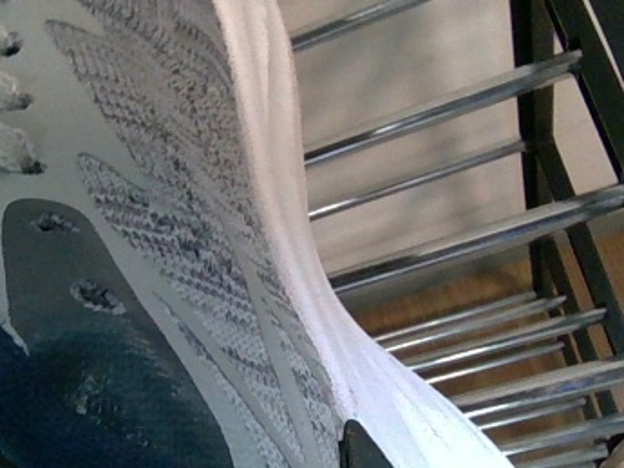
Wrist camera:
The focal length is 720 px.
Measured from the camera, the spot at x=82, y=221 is 8 cm away.
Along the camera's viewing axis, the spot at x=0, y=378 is 6 cm out.
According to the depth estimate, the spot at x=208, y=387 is 7 cm from the camera.
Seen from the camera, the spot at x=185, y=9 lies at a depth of 13 cm.
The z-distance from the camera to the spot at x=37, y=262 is 7 cm.
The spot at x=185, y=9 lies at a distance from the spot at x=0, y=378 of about 9 cm.
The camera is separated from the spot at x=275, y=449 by 7 cm.
